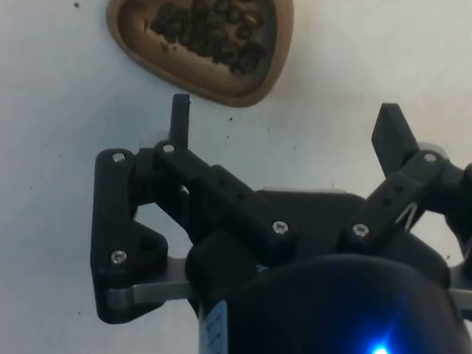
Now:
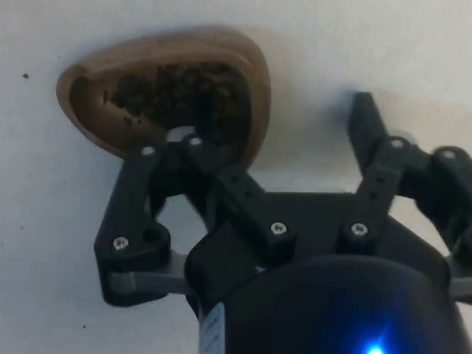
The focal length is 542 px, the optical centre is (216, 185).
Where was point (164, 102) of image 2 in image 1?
[198, 29]
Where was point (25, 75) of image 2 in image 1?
[76, 4]
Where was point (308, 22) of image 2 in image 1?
out of view
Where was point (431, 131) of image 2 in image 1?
[432, 61]
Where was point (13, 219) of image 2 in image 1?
[54, 146]
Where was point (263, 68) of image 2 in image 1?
out of view
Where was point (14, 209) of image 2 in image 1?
[55, 136]
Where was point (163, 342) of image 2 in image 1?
hidden
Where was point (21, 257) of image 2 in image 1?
[57, 185]
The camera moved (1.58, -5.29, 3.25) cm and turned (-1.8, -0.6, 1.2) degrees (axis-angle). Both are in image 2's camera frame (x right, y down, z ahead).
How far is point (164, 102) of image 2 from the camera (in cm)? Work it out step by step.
Match in image 1: (198, 29)
Lens distortion: small
Without the rotation = (198, 29) rotated by (1.8, 0.6, -1.2) degrees = (200, 11)
Disparity in y = 11 - 102 = -91 px
Pixels from centre = 11 - 185 = -174 px
Depth = (focal length × move down - pixels from centre × move ahead) / disparity = (542 × (-5.29) - (-174) × 3.25) / (-91) = (-2867.18 - (-565.5)) / (-91) = -2301.68 / (-91) = 25.3 cm
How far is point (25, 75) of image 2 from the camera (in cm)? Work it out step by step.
Match in image 1: (76, 4)
Lens distortion: small
Without the rotation = (76, 4) rotated by (1.8, 0.6, -1.2) degrees = (77, -12)
Disparity in y = -12 - 75 = -87 px
Pixels from centre = -12 - 185 = -197 px
Depth = (focal length × move down - pixels from centre × move ahead) / disparity = (542 × (-5.29) - (-197) × 3.25) / (-87) = (-2867.18 - (-640.25)) / (-87) = -2226.93 / (-87) = 25.6 cm
